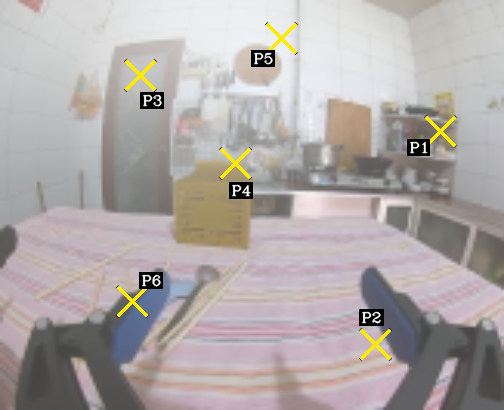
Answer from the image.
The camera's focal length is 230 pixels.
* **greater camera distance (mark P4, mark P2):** mark P4
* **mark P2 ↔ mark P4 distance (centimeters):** 42
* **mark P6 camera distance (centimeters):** 8
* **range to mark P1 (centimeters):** 141
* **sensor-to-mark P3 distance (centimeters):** 151
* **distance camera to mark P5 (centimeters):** 153
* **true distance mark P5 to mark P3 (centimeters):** 119
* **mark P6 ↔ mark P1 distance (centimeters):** 223
